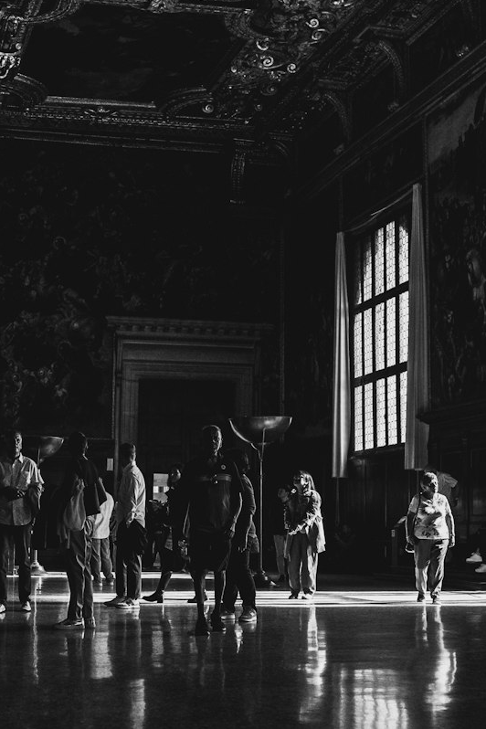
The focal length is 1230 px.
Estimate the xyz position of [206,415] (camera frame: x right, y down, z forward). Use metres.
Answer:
(-0.82, 1.14, 27.58)

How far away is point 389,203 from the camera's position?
2213 centimetres

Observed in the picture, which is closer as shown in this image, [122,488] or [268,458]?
[122,488]

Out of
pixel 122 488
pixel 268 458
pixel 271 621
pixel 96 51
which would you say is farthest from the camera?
pixel 268 458

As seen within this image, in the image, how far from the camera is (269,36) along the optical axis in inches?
867

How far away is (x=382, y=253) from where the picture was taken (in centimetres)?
2325

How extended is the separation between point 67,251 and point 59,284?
73 centimetres

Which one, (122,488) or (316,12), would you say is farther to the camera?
(316,12)

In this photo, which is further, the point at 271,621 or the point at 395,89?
the point at 395,89

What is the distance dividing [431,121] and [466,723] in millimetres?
16220

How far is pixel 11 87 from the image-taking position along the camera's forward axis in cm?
2469

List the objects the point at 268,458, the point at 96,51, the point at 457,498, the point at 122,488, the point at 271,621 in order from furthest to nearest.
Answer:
1. the point at 268,458
2. the point at 96,51
3. the point at 457,498
4. the point at 122,488
5. the point at 271,621

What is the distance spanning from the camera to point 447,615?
478 inches

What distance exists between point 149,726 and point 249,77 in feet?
65.6

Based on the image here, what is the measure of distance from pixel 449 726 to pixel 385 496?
56.8 ft

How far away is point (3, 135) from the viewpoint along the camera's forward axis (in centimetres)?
2641

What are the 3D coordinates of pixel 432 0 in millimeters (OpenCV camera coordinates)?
(3043, -5842, 19664)

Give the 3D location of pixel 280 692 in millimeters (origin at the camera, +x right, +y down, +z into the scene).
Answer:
(202, 1743, 6513)

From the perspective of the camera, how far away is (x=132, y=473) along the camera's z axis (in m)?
13.6

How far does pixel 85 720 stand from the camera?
557 cm

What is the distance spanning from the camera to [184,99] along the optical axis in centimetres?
2525

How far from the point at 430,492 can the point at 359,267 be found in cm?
1004

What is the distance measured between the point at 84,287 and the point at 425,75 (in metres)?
9.25
